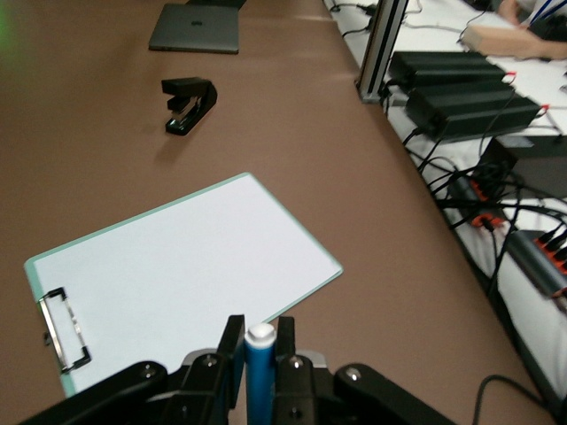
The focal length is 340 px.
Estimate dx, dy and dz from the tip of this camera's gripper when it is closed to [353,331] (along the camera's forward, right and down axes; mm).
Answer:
(213, 86, 70)

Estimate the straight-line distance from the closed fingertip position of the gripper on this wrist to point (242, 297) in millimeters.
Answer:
232

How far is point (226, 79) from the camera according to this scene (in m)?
0.746

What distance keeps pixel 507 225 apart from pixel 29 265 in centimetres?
64.1

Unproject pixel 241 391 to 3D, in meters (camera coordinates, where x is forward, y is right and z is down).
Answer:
(0.321, -0.042, 0.168)

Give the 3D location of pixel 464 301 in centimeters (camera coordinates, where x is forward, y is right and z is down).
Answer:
(41.8, 22.0, 10.7)

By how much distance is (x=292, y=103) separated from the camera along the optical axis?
2.300 feet

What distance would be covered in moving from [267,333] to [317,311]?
0.248 meters

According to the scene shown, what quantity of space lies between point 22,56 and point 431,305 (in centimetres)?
92.2

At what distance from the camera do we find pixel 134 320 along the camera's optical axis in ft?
1.176

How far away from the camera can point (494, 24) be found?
4.086ft

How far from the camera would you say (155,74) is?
0.730 m

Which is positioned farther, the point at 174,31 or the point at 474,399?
the point at 174,31

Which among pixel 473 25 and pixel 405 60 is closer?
pixel 405 60

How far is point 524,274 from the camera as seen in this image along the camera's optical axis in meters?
0.466

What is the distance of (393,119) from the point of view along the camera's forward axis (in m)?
0.713

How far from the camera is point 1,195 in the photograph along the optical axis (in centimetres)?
46.0

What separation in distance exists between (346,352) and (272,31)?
35.64 inches

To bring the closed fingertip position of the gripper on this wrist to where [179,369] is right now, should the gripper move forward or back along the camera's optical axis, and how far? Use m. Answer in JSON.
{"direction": "back", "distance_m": 0.042}

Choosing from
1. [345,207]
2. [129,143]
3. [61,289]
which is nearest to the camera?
[61,289]

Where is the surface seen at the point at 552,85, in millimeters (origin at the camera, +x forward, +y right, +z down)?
(907, 712, -344)

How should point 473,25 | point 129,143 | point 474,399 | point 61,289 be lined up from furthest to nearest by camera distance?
point 473,25 > point 129,143 > point 61,289 > point 474,399

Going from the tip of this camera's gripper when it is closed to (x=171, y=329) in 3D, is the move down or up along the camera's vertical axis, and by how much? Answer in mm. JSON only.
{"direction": "down", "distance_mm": 61}

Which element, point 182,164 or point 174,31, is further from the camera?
point 174,31

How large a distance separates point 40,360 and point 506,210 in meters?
0.631

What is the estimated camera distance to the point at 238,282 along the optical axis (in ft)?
1.321

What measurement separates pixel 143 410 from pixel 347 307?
319mm
